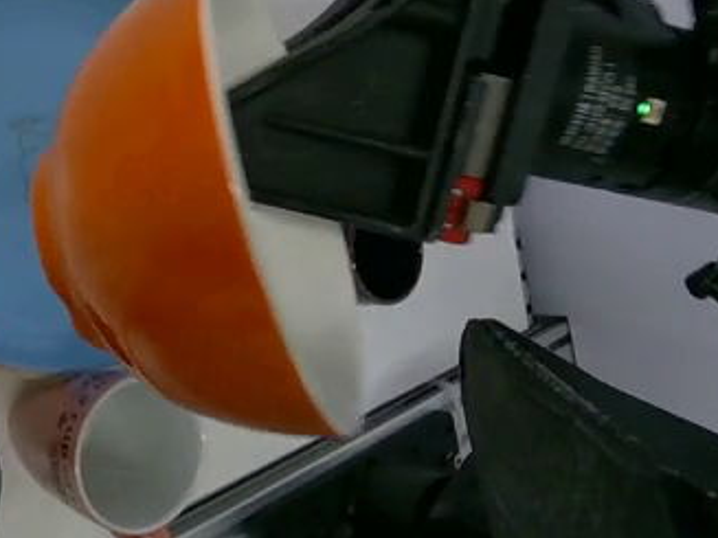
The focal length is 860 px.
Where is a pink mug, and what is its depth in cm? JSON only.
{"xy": [71, 433], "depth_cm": 36.1}
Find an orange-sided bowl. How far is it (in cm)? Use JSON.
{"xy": [218, 290], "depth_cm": 15.9}
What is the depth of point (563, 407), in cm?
10.2
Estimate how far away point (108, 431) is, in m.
0.40
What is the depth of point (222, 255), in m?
0.15
